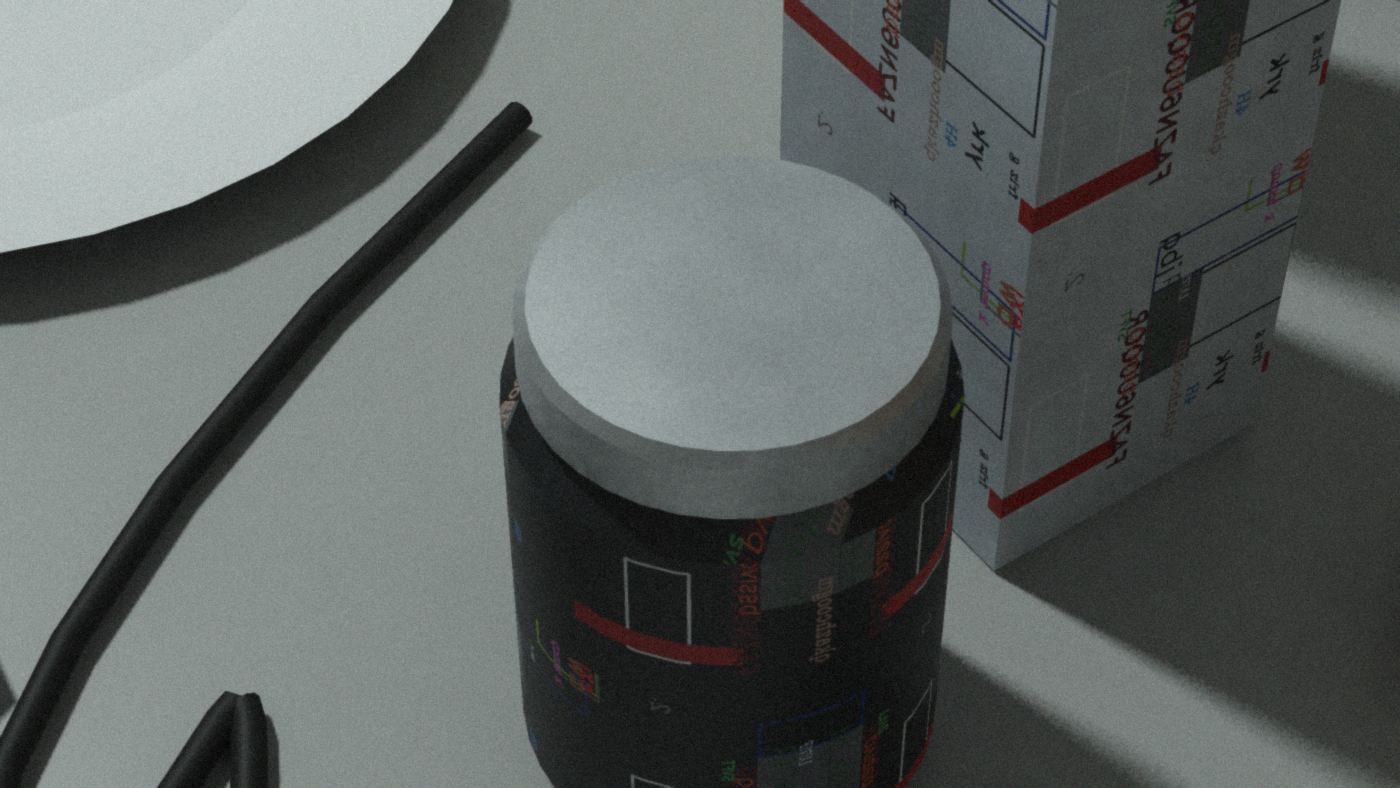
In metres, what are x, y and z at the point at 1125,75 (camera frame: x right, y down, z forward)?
(0.069, -0.051, 0.474)

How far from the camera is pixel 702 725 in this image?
1.547ft

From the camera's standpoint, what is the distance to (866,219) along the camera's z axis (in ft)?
1.52

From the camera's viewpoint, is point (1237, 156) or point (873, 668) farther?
point (1237, 156)

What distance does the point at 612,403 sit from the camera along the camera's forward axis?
1.432 feet

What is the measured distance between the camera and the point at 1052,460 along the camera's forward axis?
538 millimetres

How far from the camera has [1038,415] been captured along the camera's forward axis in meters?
0.53

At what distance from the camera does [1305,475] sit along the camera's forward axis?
568 millimetres

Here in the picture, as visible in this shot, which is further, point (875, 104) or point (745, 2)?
point (745, 2)

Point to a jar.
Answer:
(730, 481)

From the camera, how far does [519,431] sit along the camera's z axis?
45.7 cm

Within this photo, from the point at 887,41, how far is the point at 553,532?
0.11m

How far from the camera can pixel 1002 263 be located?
1.637ft

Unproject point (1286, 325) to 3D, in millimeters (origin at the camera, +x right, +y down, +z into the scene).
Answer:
(119, -14, 596)

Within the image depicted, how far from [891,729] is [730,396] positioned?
8.2cm

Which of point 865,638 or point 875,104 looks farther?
point 875,104

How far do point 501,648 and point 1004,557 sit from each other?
0.10 meters

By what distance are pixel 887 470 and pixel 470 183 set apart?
0.20 m
